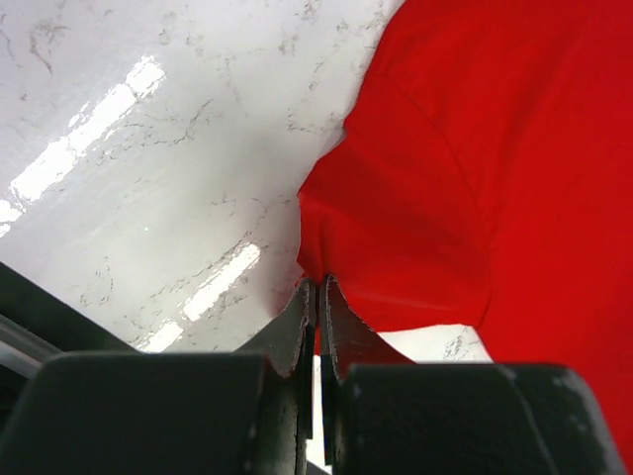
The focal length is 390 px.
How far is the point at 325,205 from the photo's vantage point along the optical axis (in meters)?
0.22

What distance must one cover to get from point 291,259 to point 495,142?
0.502ft

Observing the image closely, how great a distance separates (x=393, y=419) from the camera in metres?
0.03

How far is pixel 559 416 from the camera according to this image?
30 millimetres

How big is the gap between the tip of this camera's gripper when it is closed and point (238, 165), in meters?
0.09

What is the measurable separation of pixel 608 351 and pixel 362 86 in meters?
0.31

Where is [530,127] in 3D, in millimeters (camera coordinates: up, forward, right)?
(74, 253, 138)

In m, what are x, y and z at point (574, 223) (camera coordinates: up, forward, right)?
(0.012, 0.288, 0.190)

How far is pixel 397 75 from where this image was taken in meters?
0.22

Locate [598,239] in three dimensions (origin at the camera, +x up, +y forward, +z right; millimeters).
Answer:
(-1, 298, 216)

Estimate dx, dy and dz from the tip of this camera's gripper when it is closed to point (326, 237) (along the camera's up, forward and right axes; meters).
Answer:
(0.019, 0.067, 0.004)

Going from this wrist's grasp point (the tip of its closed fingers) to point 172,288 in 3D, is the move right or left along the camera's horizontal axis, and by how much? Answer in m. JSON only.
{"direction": "left", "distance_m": 0.082}

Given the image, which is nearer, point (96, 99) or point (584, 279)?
point (96, 99)

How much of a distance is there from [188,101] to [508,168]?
0.20 metres

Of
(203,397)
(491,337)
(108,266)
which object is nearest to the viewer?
(203,397)

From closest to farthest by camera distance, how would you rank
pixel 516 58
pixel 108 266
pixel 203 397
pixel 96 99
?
pixel 203 397
pixel 96 99
pixel 108 266
pixel 516 58

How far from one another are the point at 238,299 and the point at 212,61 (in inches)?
5.12

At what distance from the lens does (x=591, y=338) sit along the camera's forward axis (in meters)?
0.33

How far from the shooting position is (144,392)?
32 millimetres

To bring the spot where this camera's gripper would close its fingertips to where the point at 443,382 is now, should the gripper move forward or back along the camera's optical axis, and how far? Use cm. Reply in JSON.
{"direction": "back", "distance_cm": 11.7}

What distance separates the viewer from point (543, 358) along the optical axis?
320mm

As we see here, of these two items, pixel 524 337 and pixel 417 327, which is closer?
pixel 417 327

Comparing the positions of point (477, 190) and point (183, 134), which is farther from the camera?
point (477, 190)

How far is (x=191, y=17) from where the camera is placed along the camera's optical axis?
18.2 cm

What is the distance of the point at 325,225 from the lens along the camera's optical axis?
0.22 meters

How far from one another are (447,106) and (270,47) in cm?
11.1

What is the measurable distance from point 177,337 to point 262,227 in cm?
8.2
